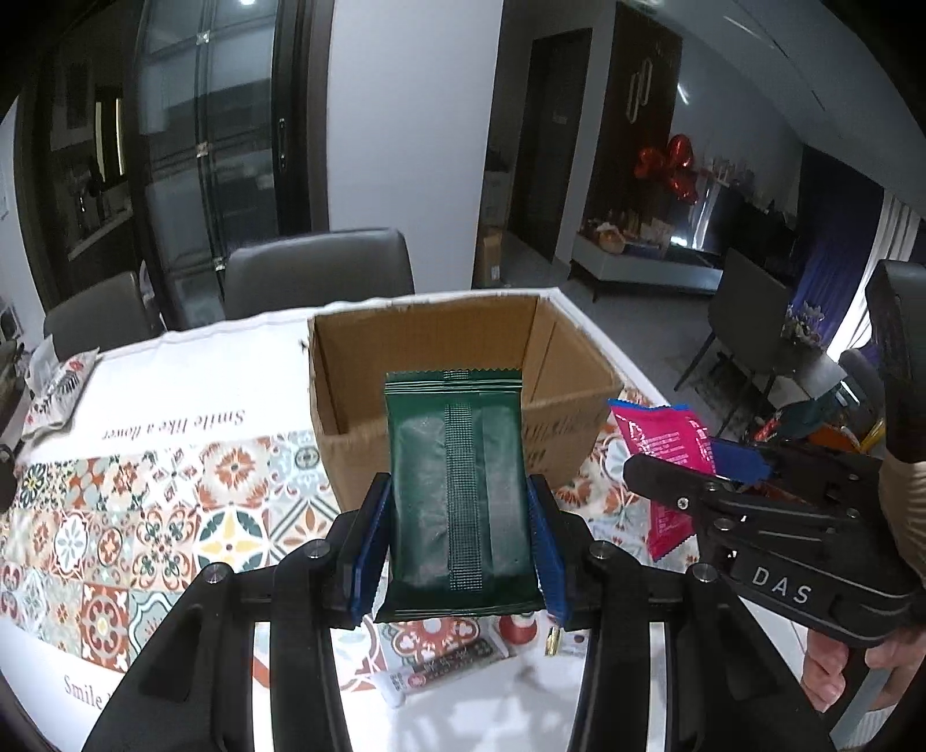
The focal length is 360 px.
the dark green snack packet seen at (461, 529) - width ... 1.7 inches
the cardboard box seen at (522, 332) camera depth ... 15.1 inches
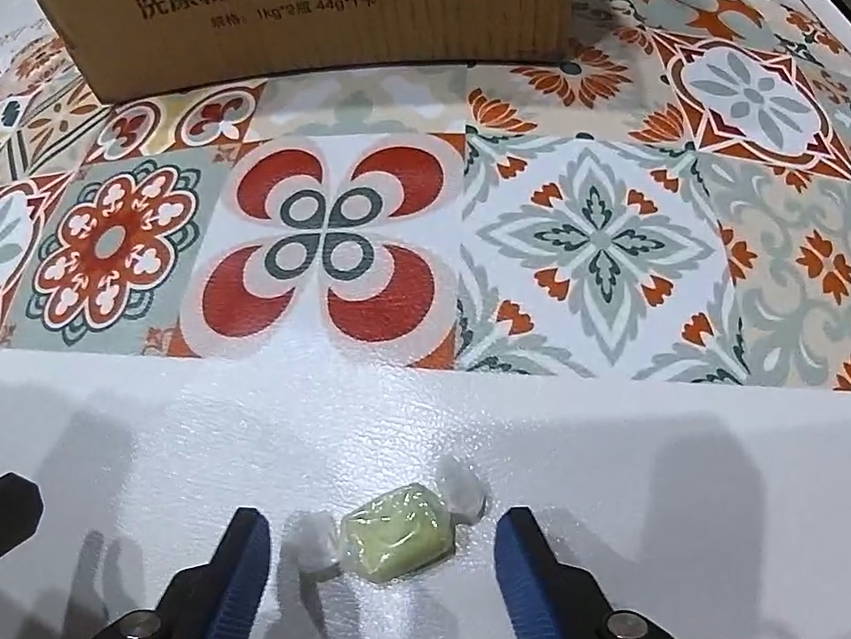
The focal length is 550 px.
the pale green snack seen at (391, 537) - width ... 0.8 inches
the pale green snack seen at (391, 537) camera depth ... 5.1 inches
